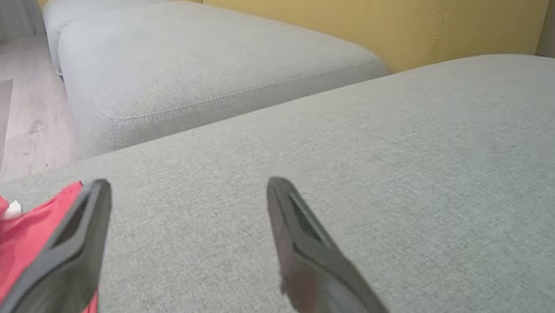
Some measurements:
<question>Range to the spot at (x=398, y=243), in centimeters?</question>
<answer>26.0 centimeters</answer>
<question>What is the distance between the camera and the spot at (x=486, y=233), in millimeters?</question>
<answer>272 millimeters</answer>
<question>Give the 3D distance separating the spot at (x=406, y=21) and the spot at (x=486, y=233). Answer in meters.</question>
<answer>0.611 meters</answer>
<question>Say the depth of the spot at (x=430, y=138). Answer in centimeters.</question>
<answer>37.7 centimeters</answer>
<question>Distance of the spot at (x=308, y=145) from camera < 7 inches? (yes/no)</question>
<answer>no</answer>
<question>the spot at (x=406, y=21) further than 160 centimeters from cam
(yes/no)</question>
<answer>no</answer>
